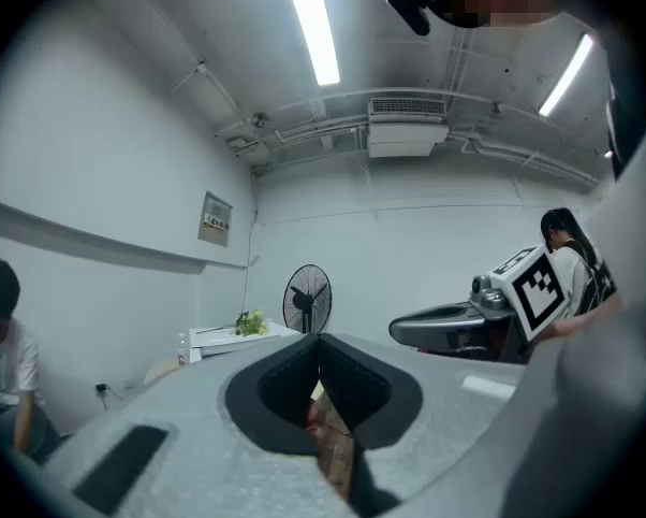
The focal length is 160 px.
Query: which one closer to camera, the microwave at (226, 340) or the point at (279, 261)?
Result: The microwave at (226, 340)
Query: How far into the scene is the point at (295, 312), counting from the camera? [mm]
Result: 1748 millimeters
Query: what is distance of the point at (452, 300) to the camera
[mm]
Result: 1716 millimeters
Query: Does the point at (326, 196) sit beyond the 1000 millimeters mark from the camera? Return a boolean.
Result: True
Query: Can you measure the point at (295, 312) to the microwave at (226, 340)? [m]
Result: 1.247 meters
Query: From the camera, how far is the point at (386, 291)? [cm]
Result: 189.6 centimeters
